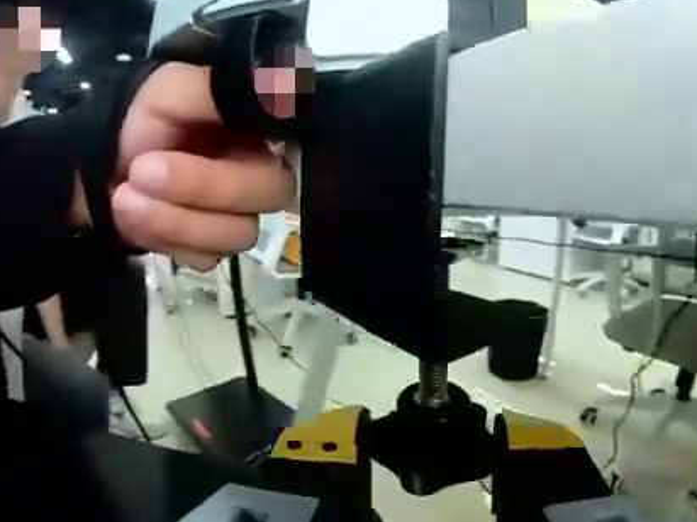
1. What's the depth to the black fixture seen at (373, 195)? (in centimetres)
Roughly 6.7 centimetres
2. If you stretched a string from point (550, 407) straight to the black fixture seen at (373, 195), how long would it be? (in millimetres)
Roughly 1308 millimetres
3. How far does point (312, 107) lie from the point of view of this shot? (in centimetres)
Roughly 8.7 centimetres
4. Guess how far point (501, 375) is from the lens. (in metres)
Roughly 1.336 metres
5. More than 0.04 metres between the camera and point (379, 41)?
Yes
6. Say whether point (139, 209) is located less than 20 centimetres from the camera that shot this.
Yes
